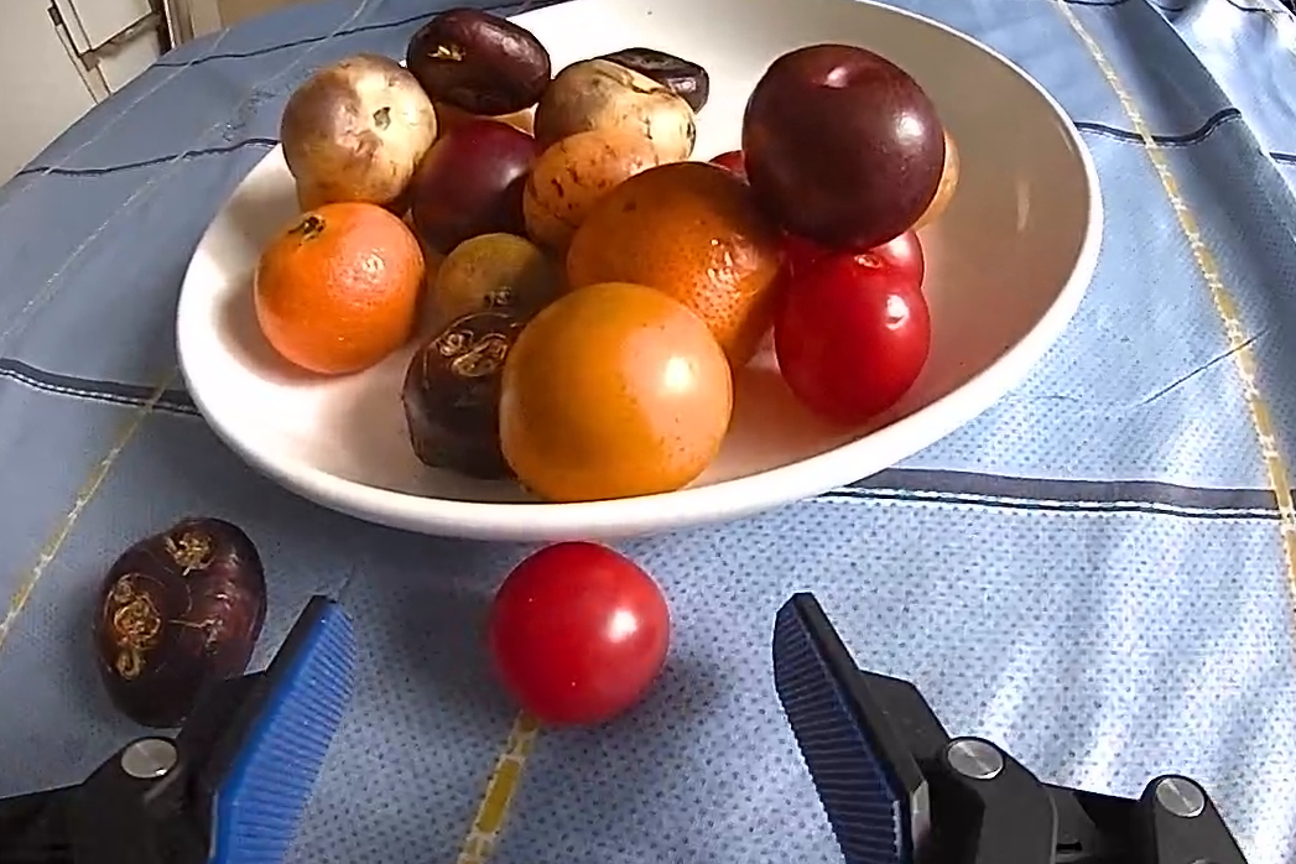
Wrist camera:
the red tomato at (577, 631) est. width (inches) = 1.2
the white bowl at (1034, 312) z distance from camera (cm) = 12.3
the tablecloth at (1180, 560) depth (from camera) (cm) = 11.6
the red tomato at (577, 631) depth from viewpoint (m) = 0.115
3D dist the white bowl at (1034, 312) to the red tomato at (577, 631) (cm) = 10.1
